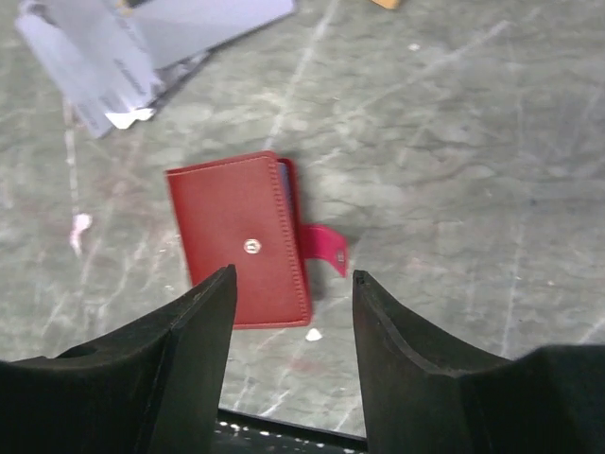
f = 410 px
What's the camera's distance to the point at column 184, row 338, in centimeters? 8.9 centimeters.
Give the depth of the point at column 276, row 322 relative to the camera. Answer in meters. 0.249 meters.
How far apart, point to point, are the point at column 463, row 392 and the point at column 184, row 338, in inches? 2.4 inches.
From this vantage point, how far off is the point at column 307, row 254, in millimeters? 255 millimeters.
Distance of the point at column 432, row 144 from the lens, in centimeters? 22.5 centimeters.
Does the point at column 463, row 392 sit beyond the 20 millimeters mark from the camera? Yes.
